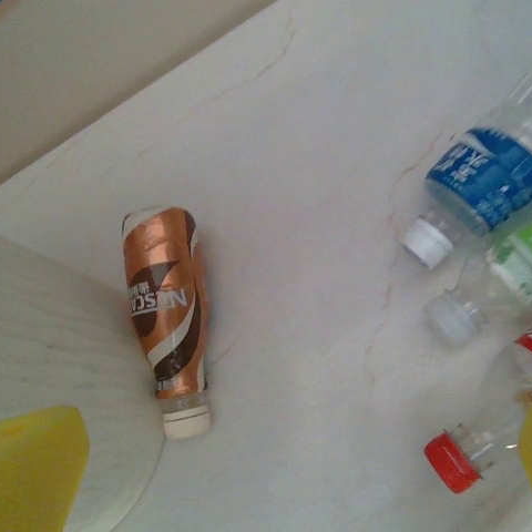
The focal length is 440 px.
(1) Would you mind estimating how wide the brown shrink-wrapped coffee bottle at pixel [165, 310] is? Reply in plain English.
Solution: To fit around the brown shrink-wrapped coffee bottle at pixel [165, 310], the fingers should spread 5.3 cm.
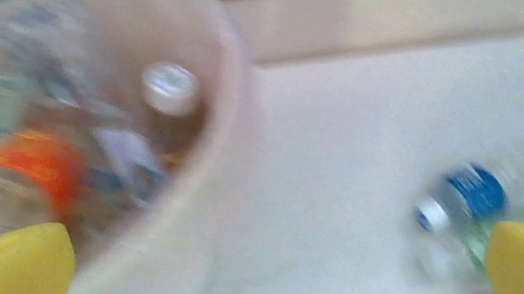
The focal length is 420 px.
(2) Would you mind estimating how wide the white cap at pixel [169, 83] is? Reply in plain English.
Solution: To fit around the white cap at pixel [169, 83], the fingers should spread 3.5 cm.
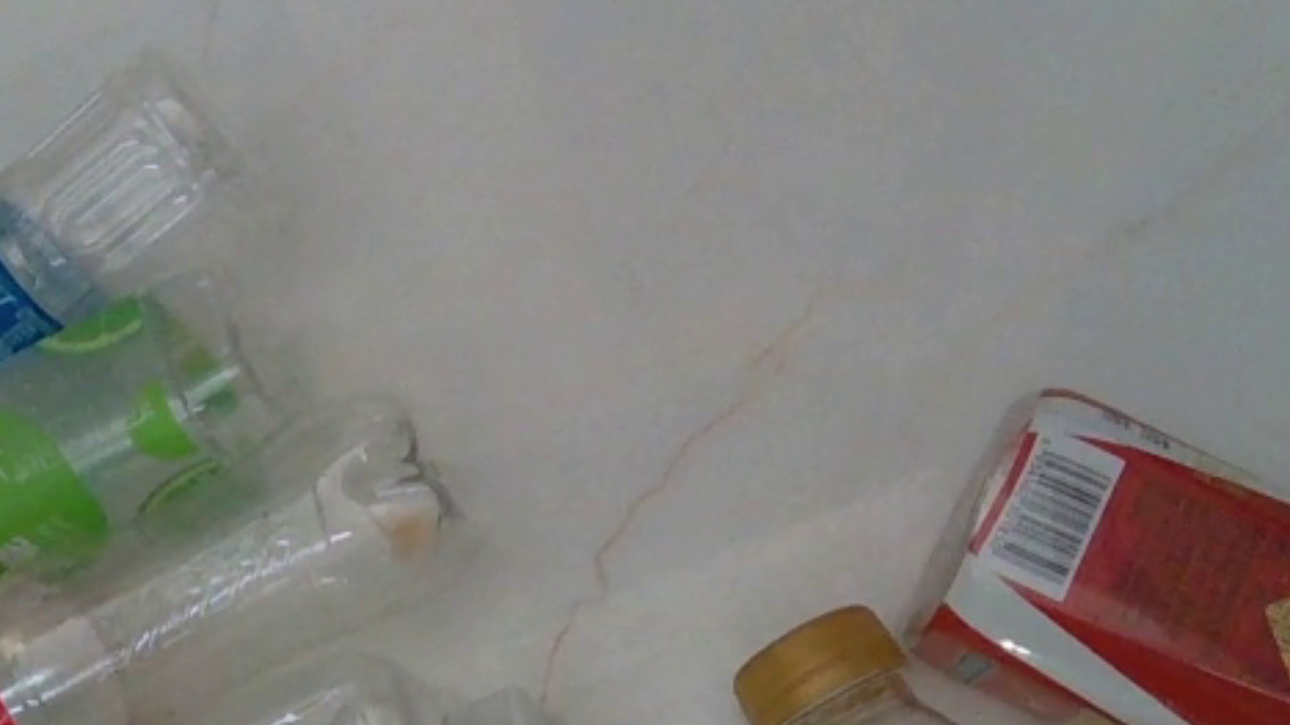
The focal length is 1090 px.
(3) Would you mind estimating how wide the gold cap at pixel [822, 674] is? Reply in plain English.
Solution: To fit around the gold cap at pixel [822, 674], the fingers should spread 1.7 cm.
